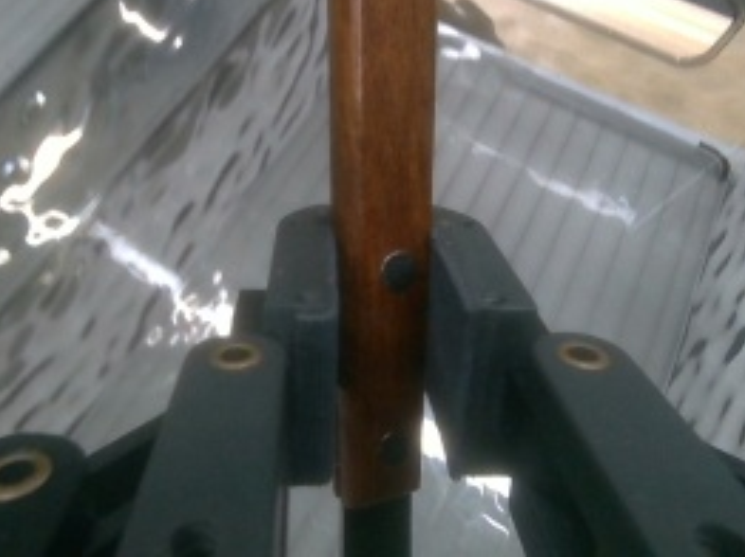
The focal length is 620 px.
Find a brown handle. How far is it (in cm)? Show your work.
Location: (379, 132)
Opposite edges: (334, 215), (430, 215)
Span in pixels = 430 − 334 = 96 px
Physical span ≈ 1.3 cm
Distance from the camera = focal length × physical span ÷ span in pixels = 620 × 1.3 ÷ 96 = 8.4 cm
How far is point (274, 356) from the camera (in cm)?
6.6
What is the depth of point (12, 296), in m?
0.178
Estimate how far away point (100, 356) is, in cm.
18.9
